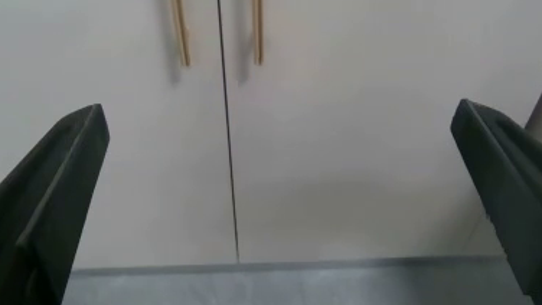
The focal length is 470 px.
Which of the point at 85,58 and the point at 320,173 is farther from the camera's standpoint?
the point at 320,173

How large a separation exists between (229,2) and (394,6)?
0.175 metres

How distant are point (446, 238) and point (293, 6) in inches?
21.54

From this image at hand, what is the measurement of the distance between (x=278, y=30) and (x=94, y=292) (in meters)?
0.716

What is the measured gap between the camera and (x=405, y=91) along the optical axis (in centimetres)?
59.3

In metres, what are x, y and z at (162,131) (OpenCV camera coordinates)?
(-0.144, -0.028, 0.611)

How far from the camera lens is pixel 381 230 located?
820 mm

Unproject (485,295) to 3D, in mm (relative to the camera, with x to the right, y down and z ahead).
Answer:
(423, 284, 961)

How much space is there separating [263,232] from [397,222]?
0.740 feet

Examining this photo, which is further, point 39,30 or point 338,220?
point 338,220

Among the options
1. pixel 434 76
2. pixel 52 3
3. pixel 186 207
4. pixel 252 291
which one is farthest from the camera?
pixel 252 291

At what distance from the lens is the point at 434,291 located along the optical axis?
0.968m

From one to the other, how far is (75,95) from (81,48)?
0.071 m

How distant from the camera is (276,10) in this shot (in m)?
0.495

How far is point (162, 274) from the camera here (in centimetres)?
99.1

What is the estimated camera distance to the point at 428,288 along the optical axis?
97.3 centimetres

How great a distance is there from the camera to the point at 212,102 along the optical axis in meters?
0.583

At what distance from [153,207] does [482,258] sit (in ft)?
2.310

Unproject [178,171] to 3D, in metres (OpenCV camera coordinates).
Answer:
(-0.135, 0.028, 0.671)

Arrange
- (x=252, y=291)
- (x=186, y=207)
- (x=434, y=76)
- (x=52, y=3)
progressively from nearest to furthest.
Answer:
(x=52, y=3) < (x=434, y=76) < (x=186, y=207) < (x=252, y=291)

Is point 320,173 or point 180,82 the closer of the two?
point 180,82

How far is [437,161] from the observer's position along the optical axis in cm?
69.5

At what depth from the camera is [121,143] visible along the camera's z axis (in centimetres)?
62.0
